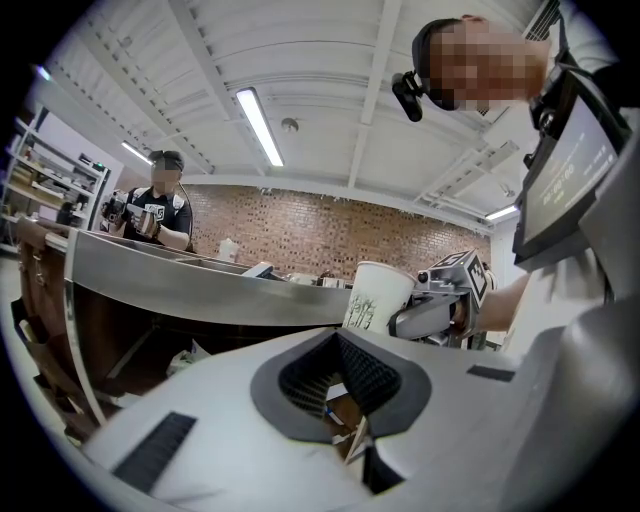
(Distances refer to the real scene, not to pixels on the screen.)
Distance from the spot at pixel (445, 175) to the spot at pixel (330, 201)?
1.66 metres
Which is the more faraway one, the spot at pixel (330, 201) or the spot at pixel (354, 358)?
the spot at pixel (330, 201)
Of the spot at pixel (256, 131) and the spot at pixel (443, 169), which lies nearer to the camera?
the spot at pixel (256, 131)
How do the spot at pixel (445, 175) and the spot at pixel (295, 239) compare, which is closer to the camera?
the spot at pixel (445, 175)
Camera-to-spot at pixel (342, 211) range?
2.33 metres
Calculate the distance from the spot at pixel (342, 211) to the spot at pixel (443, 169).
1.60 metres
